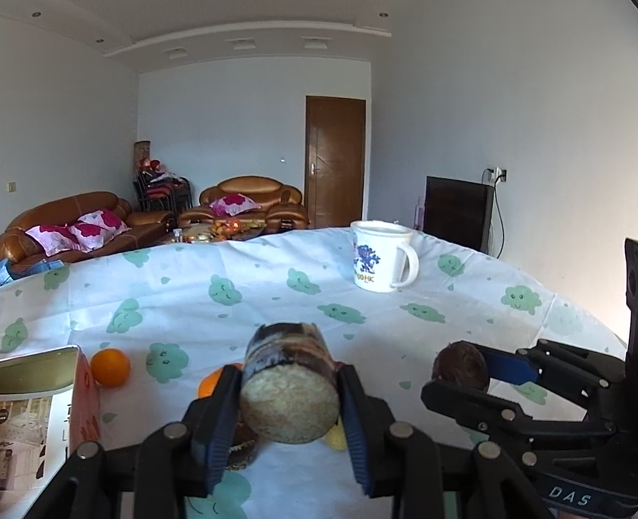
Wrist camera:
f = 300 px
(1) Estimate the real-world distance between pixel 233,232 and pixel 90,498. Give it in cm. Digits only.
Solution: 216.8
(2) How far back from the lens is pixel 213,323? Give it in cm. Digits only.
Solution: 33.5
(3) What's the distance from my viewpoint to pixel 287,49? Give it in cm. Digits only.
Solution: 355.7
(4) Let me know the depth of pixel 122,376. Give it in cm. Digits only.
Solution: 20.8
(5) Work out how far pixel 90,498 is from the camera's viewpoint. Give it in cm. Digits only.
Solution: 3.5
